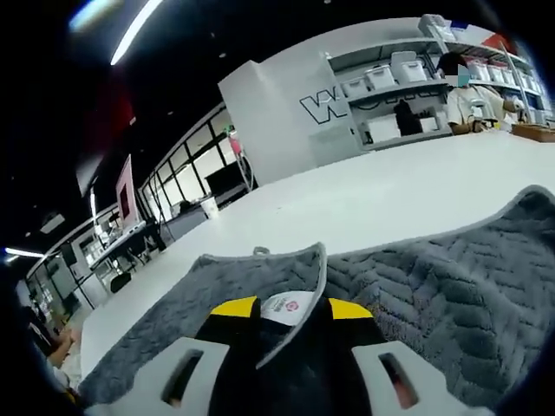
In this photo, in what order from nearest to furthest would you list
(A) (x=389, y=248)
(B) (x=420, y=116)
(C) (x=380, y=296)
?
(C) (x=380, y=296) < (A) (x=389, y=248) < (B) (x=420, y=116)

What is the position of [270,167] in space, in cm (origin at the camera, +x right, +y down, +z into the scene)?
(-28.4, -74.3, 266.0)

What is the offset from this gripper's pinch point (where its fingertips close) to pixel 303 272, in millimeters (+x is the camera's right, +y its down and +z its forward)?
(2, -6, 33)

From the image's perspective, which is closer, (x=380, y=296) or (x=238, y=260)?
(x=380, y=296)

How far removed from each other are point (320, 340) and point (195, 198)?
5.05m

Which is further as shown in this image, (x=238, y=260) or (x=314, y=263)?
(x=238, y=260)

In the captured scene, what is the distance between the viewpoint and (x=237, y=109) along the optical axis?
240.7 cm

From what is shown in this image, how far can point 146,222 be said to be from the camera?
21.74 inches

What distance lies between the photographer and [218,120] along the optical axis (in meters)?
3.31

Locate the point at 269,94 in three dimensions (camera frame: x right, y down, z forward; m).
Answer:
(-0.286, -1.772, 2.188)

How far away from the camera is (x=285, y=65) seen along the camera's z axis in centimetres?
206.9

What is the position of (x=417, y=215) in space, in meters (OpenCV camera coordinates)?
(0.156, -0.003, 0.185)

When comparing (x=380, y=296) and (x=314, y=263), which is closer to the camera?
(x=380, y=296)

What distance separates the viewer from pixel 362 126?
6.482ft

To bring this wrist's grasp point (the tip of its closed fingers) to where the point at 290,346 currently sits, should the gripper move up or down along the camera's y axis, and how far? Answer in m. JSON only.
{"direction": "down", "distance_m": 0.023}

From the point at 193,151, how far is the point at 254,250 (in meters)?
4.62

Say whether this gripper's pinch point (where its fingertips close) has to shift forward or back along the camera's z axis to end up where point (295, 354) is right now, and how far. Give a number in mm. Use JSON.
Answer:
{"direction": "back", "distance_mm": 38}

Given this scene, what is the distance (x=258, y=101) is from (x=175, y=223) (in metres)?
2.20

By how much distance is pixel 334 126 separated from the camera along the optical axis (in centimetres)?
230.9

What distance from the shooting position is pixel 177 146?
4.00m

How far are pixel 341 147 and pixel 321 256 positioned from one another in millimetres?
2533

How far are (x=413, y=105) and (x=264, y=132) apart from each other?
7.231 ft

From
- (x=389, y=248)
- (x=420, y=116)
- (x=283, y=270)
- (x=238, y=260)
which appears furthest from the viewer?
(x=420, y=116)

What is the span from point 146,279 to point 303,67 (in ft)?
9.69

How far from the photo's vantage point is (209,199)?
2.429 ft

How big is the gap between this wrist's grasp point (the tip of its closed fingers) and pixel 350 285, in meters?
0.04

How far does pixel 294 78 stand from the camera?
213.9 cm
